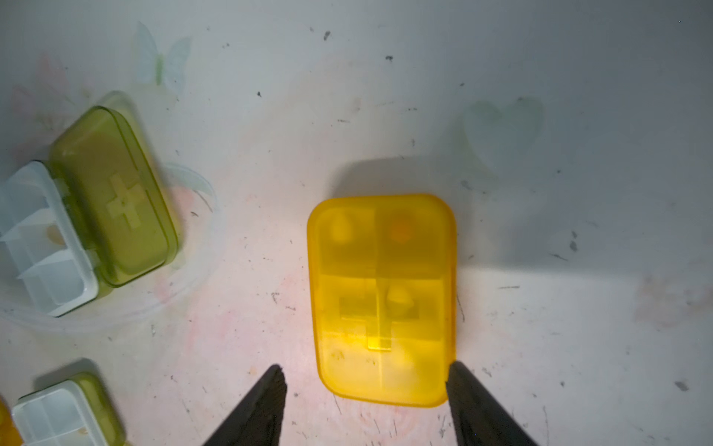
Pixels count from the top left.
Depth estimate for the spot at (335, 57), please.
5.2 in
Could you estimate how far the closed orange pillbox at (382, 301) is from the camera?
4.5 in
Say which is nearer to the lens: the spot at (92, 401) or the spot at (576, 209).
the spot at (576, 209)
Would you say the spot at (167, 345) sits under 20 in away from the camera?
yes
